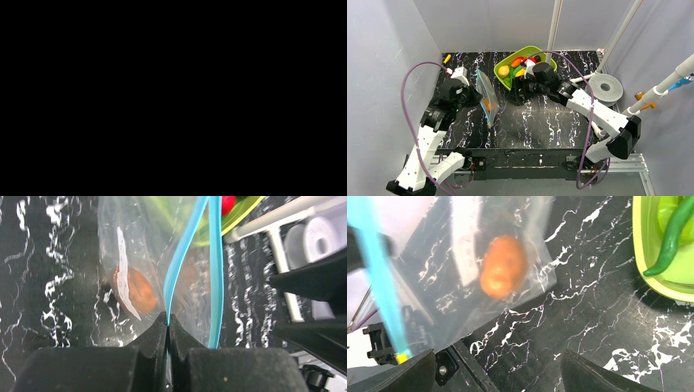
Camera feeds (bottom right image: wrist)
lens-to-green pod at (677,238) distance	25.8 centimeters
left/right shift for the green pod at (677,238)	right: 20.9 centimeters
